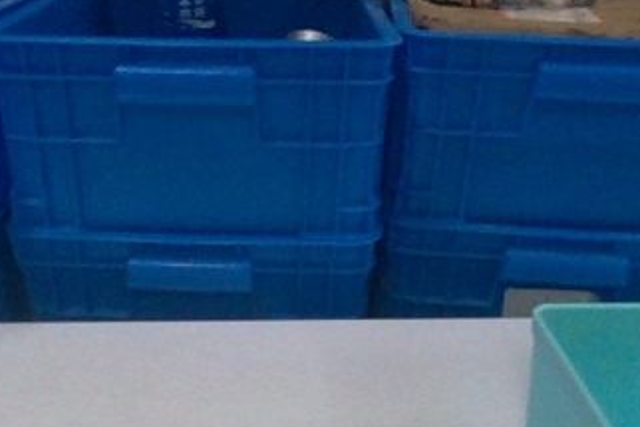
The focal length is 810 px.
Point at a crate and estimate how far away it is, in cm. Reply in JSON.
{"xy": [245, 132], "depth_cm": 61.6}
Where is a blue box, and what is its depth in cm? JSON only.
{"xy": [104, 273], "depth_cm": 68.1}
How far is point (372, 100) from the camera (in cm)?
60.9
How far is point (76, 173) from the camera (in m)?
0.64
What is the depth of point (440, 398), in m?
0.56
